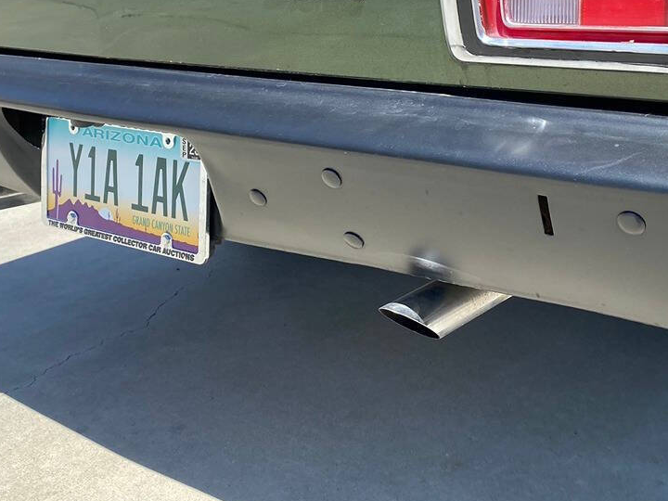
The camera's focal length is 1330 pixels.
Of the point at (582, 194) and the point at (149, 7), the more distant from the viewpoint is the point at (149, 7).
Looking through the camera, the chrome exhaust tip at (440, 308) is about 4.2ft away.
The license plate at (127, 188) appears at a camera distance of 4.8ft.
